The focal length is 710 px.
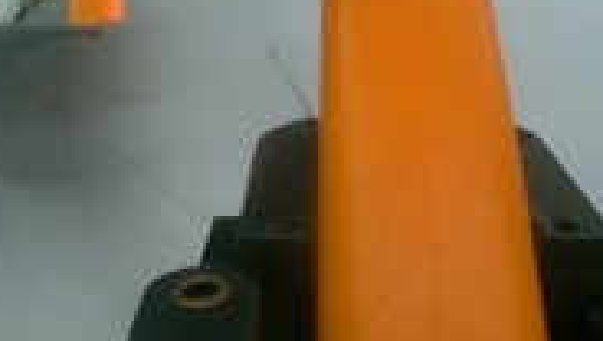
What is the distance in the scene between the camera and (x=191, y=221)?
0.900 feet

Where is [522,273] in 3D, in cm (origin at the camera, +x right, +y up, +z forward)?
(2.3, -1.1, 7.3)

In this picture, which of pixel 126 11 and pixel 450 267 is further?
pixel 126 11

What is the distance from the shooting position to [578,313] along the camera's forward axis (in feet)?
0.258

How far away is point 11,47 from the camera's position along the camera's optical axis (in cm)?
22.8

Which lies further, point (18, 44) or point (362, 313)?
point (18, 44)

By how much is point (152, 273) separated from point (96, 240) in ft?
0.101

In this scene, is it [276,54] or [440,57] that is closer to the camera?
[440,57]

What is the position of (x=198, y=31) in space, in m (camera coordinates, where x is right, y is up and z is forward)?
(-0.052, 0.070, 0.357)

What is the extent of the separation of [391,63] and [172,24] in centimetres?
29.6

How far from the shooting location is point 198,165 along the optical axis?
293mm

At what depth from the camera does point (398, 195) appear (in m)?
0.077

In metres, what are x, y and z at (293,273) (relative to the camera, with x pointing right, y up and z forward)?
(-0.001, -0.011, 0.079)

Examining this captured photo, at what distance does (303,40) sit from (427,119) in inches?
10.28

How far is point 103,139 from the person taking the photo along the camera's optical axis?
31.5 centimetres

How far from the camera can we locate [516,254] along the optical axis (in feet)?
0.241

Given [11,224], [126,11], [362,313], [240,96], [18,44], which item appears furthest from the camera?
[126,11]

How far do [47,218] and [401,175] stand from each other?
0.786ft

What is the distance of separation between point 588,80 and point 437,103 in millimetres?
227

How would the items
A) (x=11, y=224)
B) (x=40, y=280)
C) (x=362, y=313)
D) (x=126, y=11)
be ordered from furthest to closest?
(x=126, y=11) > (x=11, y=224) > (x=40, y=280) > (x=362, y=313)

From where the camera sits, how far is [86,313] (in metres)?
0.255

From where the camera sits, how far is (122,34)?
0.368 meters

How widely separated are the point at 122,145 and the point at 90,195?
0.092 feet
